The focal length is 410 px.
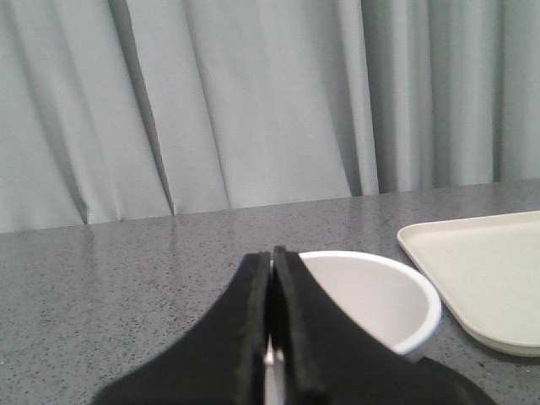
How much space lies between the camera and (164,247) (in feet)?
1.699

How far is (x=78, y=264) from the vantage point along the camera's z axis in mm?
499

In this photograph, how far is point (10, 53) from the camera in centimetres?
59.4

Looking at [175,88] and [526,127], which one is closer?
[175,88]

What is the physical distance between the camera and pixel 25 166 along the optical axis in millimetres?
635

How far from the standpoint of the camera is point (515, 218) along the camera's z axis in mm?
449

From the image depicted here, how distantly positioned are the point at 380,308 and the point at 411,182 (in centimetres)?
47.2

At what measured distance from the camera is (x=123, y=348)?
0.315m

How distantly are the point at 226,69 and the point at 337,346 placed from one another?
0.594 metres

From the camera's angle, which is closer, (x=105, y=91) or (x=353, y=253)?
(x=353, y=253)

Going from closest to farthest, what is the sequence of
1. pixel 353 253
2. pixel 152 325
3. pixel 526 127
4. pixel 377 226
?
1. pixel 353 253
2. pixel 152 325
3. pixel 377 226
4. pixel 526 127

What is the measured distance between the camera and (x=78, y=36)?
0.578 metres

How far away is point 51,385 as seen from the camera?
11.11 inches

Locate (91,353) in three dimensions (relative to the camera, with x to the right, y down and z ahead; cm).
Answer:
(-13.5, 12.8, 31.3)

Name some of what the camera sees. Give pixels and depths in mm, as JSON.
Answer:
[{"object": "plate", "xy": [481, 270], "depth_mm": 365}, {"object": "mug", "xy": [380, 299], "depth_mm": 212}]

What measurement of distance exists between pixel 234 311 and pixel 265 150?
0.559 m

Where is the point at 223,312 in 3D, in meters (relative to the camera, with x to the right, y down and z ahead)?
(-0.009, 0.025, 0.082)

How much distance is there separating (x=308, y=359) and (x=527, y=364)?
249 mm
